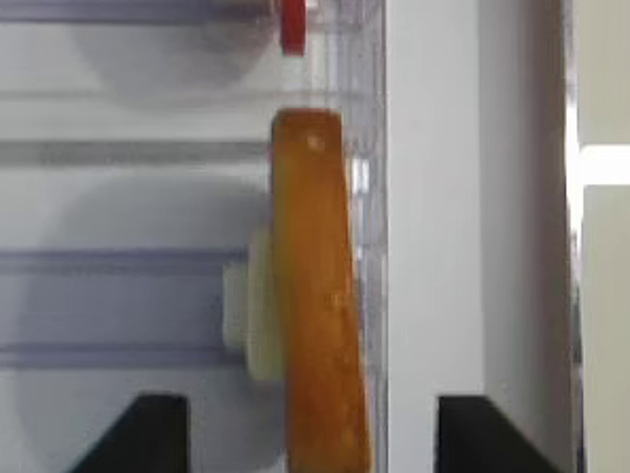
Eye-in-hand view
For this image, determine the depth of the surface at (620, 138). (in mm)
roughly 326 millimetres
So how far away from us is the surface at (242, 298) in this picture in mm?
roughly 280 millimetres
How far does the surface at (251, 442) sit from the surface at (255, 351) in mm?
roughly 68 millimetres
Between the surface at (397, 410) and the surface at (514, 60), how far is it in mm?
roughly 116 millimetres
